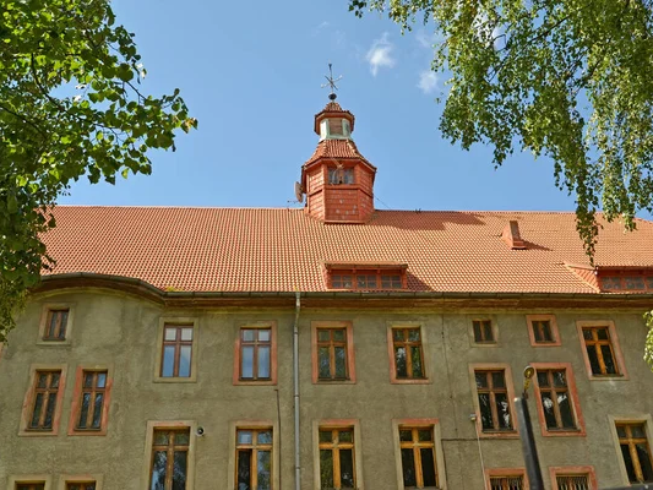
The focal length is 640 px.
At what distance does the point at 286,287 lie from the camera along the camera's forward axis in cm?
1817

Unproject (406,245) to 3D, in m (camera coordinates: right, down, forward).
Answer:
(2.72, 0.02, 22.03)

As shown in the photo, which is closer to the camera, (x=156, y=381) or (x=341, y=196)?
(x=156, y=381)

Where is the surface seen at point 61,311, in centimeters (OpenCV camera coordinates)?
(-712, 180, 1732)

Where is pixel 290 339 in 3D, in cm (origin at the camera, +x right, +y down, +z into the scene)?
(-96, 257, 1747)

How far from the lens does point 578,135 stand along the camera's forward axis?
11.2 metres

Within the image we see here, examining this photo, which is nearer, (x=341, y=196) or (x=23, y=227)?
(x=23, y=227)

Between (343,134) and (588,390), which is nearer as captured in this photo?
(588,390)

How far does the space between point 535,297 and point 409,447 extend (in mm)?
5573

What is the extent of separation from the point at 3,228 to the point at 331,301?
1023 centimetres

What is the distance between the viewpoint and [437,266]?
20.3m

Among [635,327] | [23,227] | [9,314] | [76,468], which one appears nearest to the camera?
[23,227]

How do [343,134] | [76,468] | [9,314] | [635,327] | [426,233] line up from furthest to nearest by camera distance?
[343,134]
[426,233]
[635,327]
[76,468]
[9,314]

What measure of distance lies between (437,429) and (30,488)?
32.4 ft

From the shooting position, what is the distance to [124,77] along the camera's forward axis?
9201 millimetres

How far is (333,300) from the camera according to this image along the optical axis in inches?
699

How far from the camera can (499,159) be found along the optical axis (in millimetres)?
11901

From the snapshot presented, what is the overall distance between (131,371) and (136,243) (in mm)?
5892

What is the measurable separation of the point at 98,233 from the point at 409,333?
36.6ft

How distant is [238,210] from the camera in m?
25.4

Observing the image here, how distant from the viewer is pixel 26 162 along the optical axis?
909 cm

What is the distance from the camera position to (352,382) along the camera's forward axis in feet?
55.2

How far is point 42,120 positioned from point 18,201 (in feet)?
4.28
